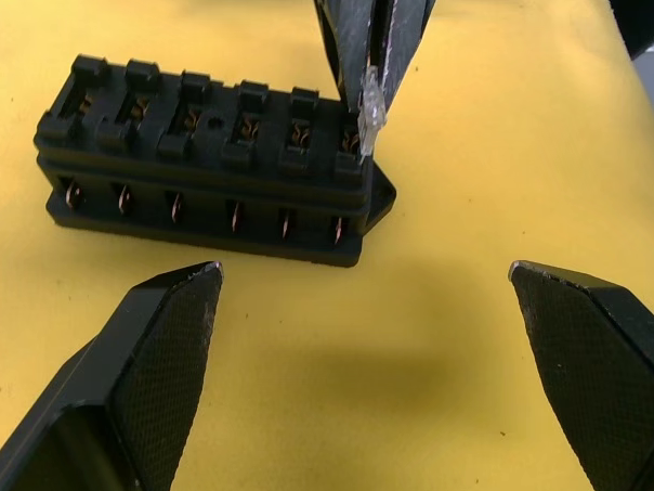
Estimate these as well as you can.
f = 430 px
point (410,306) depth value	126 millimeters
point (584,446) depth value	74 millimeters
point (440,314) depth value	125 millimeters
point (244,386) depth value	110 millimeters
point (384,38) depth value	97 millimeters
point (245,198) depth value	115 millimeters
